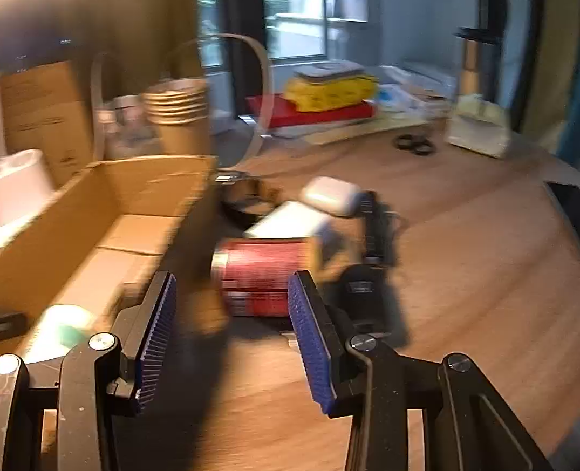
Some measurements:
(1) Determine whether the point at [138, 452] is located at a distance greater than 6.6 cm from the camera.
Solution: Yes.
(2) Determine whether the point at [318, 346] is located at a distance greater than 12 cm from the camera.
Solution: No.
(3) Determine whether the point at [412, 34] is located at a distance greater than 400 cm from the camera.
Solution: No.
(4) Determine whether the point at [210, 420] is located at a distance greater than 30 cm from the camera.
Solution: No.
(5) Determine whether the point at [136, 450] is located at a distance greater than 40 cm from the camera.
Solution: No.
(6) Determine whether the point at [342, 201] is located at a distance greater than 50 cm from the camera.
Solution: No.
